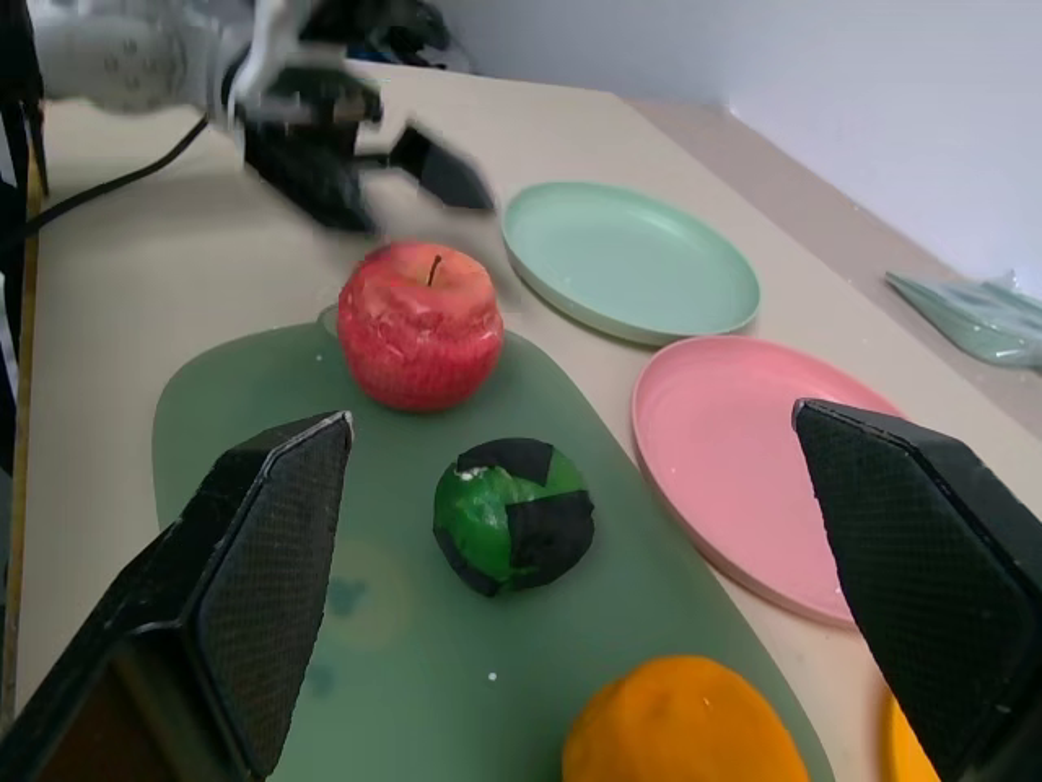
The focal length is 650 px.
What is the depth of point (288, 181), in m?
0.303
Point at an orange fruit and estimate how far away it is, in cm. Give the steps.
Pixel: (684, 724)
Opposite edges: (577, 718), (779, 718)
Size in pixels = 779 − 577 = 202 px
Real size ≈ 6.1 cm
Depth = focal length × real size / size in pixels = 650 × 6.1 / 202 = 19.6 cm
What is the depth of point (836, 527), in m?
0.090
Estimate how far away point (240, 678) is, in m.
0.062
